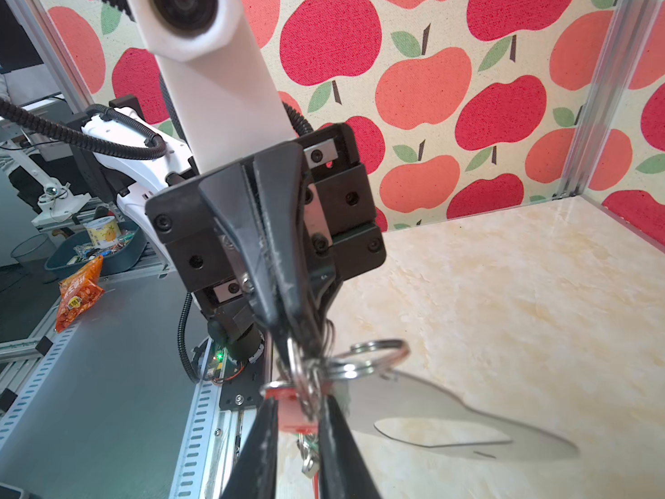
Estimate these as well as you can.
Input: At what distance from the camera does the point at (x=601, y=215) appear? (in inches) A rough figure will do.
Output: 27 in
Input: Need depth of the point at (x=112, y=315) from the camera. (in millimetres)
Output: 649 mm
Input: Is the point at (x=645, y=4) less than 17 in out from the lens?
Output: no
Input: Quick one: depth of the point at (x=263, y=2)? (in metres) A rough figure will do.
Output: 0.50 m
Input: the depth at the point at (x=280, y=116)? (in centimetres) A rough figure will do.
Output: 14 cm
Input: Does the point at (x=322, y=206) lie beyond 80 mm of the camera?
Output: yes
